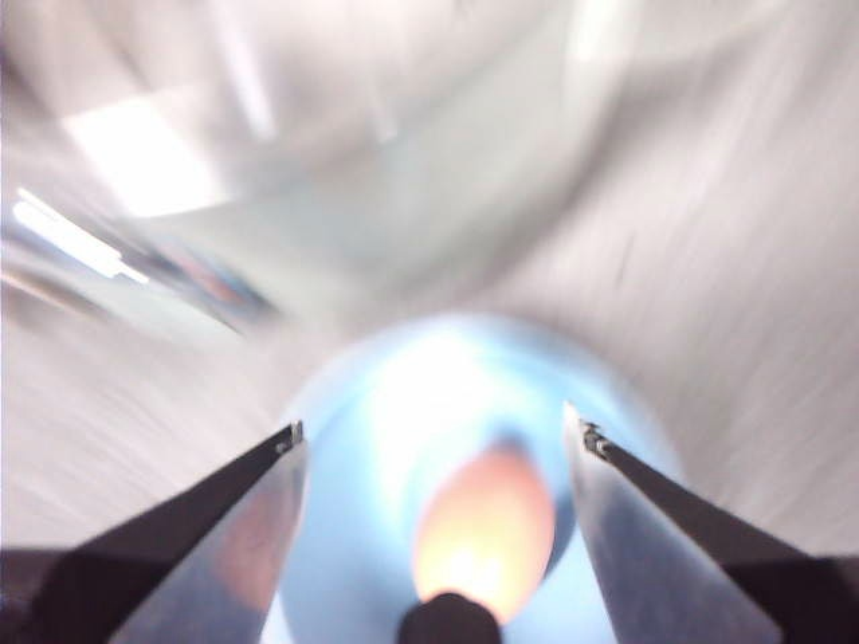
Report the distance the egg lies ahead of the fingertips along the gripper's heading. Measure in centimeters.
Around 3 cm forward.

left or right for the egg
The answer is right.

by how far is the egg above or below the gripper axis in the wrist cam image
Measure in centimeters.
5 cm down.

